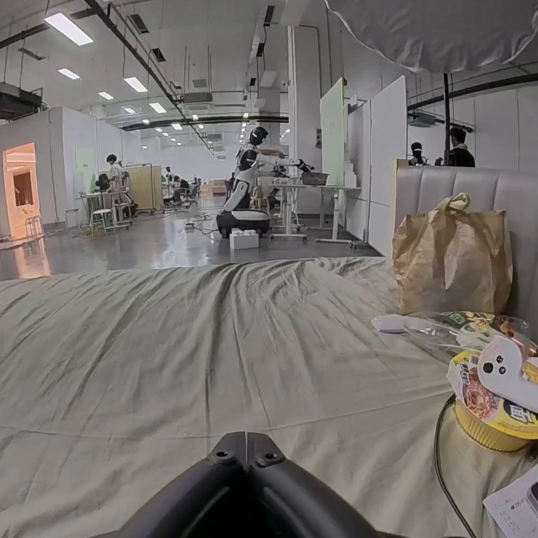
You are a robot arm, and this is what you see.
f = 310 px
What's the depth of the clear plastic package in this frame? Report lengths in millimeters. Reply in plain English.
Around 512mm.

